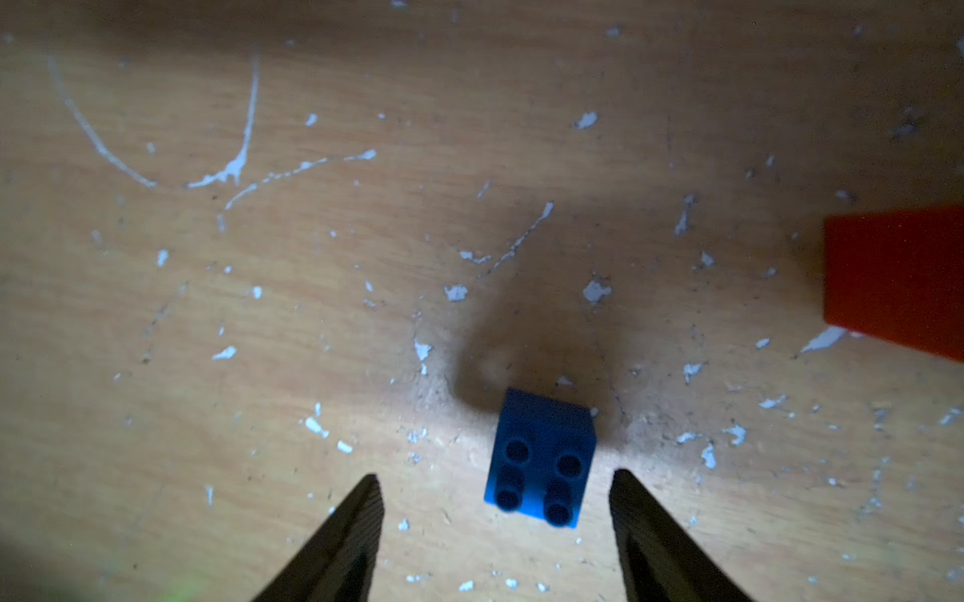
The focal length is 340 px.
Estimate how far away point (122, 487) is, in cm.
16.4
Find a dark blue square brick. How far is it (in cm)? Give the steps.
Position in the image: (544, 450)
Edge pixels: (493, 448), (589, 470)
Apparent span = √((589 − 493)² + (470 − 448)²) = 98 px
Physical span ≈ 3.0 cm
Distance from the camera = focal length × physical span ÷ apparent span = 340 × 3.0 ÷ 98 = 10.4 cm
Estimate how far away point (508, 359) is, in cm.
12.5
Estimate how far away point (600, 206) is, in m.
0.113
